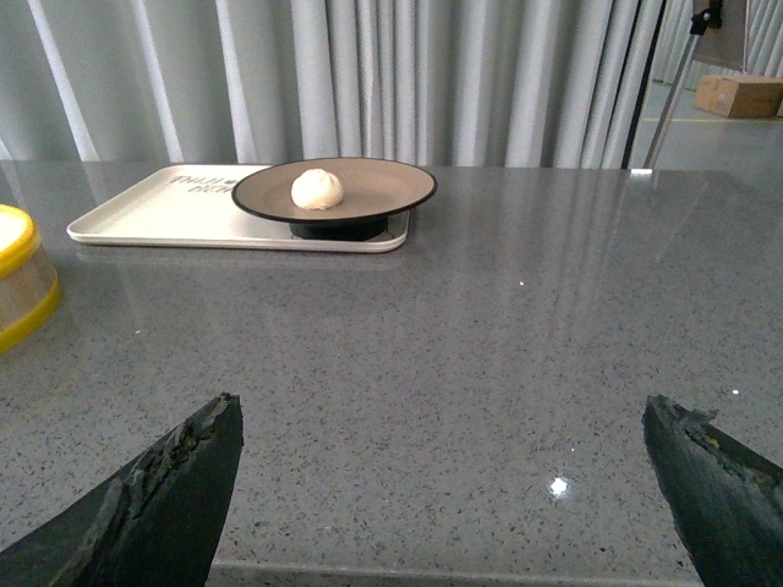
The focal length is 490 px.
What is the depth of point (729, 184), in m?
0.692
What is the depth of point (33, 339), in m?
0.383
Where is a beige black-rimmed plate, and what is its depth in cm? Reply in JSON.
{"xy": [385, 187], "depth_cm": 59.8}
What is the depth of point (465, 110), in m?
0.764
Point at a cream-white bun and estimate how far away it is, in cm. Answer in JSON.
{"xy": [318, 188], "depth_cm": 53.2}
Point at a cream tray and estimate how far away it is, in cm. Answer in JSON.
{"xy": [159, 214], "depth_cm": 60.1}
